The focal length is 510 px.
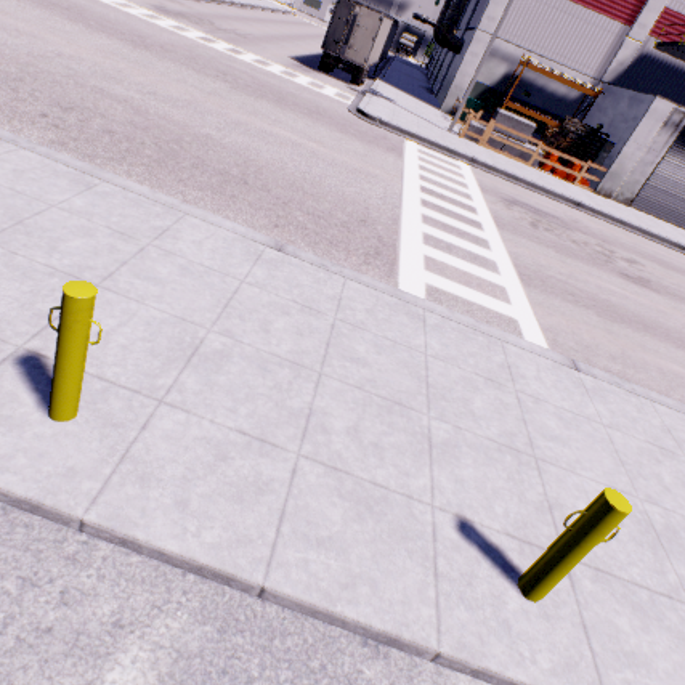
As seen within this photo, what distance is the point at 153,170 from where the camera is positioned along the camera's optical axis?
902 centimetres

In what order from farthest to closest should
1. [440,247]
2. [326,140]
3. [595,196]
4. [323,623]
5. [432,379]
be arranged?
[595,196], [326,140], [440,247], [432,379], [323,623]

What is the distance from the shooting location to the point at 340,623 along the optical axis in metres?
3.72

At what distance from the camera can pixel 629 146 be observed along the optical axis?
24.5 meters

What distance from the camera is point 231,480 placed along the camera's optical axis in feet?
13.7

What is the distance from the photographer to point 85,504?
356 centimetres

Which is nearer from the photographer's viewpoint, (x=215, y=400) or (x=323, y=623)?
(x=323, y=623)

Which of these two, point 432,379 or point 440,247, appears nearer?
point 432,379

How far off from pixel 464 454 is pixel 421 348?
1.80 metres

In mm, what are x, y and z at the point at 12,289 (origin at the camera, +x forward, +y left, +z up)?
(4904, 3250, 530)

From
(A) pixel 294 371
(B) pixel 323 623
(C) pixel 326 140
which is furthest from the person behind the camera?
(C) pixel 326 140

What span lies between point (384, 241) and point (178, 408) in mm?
6859

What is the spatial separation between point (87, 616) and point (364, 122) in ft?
67.3

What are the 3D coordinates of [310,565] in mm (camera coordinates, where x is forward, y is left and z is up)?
(3870, 242, -1606)

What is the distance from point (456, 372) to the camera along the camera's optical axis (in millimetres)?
6801

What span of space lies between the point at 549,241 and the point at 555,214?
15.0 feet

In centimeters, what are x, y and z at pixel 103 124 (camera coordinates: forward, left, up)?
(994, 486, 444)

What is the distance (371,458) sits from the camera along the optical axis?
498 centimetres

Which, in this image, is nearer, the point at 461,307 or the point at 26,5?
the point at 461,307

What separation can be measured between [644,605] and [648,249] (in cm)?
1896

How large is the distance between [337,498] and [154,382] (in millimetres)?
1931

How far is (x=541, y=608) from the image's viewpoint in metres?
4.37

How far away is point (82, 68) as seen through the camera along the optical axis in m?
12.5
